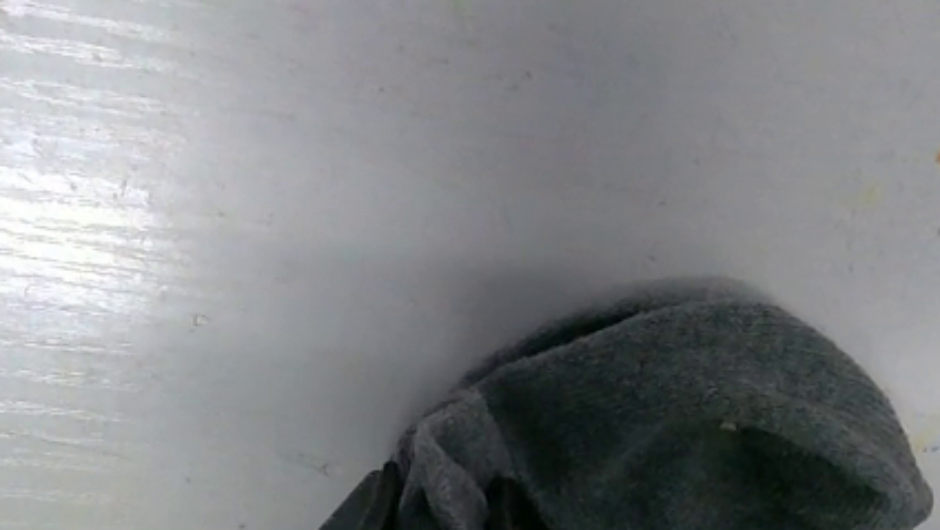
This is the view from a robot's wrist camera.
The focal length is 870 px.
find the forward offset of the fabric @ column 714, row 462 from the fingertips along the gripper's pointing direction
(Unit: cm) Just the number.

0.9

What lateral offset do the fingertips have to make up to be aligned with the fabric in cm? Just the number. Count right as positive.

4.8

